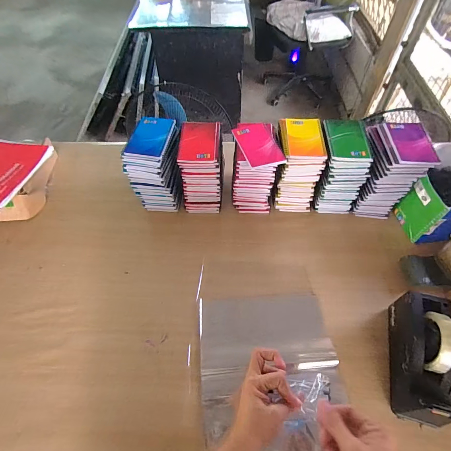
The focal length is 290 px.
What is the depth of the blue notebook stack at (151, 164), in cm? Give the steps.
Edge pixels: (149, 117), (154, 211)
Physical span ≈ 23.7 cm
Apparent span = √((154 − 149)² + (211 − 117)²) = 94 px
Distance = focal length × physical span ÷ apparent span = 290 × 23.7 ÷ 94 = 73.1 cm
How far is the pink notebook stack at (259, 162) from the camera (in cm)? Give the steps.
Edge pixels: (259, 122), (259, 214)
Physical span ≈ 22.4 cm
Apparent span = 214 − 122 = 92 px
Distance = focal length × physical span ÷ apparent span = 290 × 22.4 ÷ 92 = 70.6 cm
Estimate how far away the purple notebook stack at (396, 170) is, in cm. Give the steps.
Edge pixels: (384, 122), (384, 218)
Physical span ≈ 24.2 cm
Apparent span = 218 − 122 = 96 px
Distance = focal length × physical span ÷ apparent span = 290 × 24.2 ÷ 96 = 73.1 cm
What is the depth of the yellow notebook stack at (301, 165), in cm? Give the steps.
Edge pixels: (304, 118), (299, 212)
Physical span ≈ 23.5 cm
Apparent span = √((304 − 299)² + (212 − 118)²) = 94 px
Distance = focal length × physical span ÷ apparent span = 290 × 23.5 ÷ 94 = 72.5 cm
